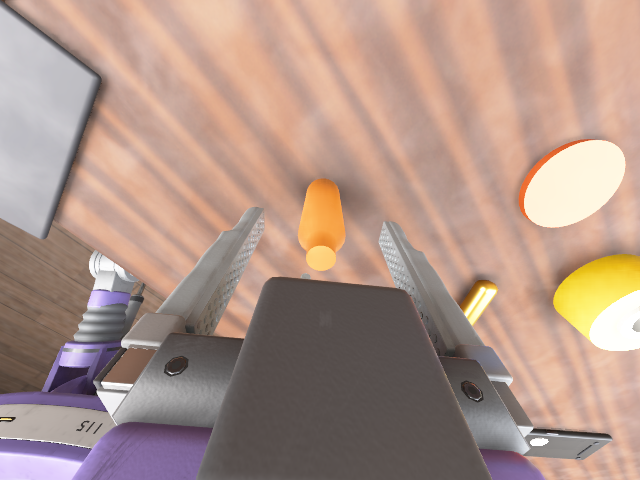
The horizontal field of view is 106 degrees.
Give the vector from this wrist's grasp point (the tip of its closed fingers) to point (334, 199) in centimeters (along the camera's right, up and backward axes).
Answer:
(0.7, 1.5, 1.6)

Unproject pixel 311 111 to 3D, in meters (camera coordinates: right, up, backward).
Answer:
(-0.006, 0.087, -0.164)

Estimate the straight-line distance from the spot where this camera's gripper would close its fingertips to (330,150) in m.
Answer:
0.06

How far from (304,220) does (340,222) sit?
19mm

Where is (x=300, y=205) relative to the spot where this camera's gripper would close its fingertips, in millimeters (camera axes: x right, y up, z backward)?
(-18, 18, -29)

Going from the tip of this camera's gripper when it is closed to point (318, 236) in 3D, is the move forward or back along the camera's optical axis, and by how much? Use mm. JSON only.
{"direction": "back", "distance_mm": 52}

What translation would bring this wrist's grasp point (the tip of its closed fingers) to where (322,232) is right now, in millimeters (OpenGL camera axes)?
(-1, -6, 50)

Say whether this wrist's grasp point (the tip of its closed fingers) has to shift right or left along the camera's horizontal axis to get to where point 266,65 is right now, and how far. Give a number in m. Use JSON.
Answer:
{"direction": "left", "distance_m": 0.036}

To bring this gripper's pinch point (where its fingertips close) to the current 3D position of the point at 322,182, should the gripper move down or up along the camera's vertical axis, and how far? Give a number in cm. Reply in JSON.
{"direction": "up", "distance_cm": 3.2}

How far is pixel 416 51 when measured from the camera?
0.483ft

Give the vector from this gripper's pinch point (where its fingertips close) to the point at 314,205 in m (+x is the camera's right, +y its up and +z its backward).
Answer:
(-0.005, 0.010, 0.030)

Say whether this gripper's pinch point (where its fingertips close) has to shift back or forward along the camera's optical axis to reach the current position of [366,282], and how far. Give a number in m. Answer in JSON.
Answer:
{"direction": "forward", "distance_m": 0.067}

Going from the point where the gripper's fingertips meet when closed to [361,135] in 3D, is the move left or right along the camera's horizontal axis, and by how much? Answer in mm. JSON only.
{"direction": "right", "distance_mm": 27}

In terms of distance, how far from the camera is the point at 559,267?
22.2 centimetres

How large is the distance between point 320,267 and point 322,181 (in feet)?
0.28

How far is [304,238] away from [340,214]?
0.03 meters

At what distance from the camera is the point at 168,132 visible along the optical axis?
0.566ft

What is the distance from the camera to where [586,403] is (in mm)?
329

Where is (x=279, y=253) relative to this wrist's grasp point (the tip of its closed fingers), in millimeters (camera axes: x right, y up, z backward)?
(-39, -23, -52)

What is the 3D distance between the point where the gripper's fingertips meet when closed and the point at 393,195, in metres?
0.07
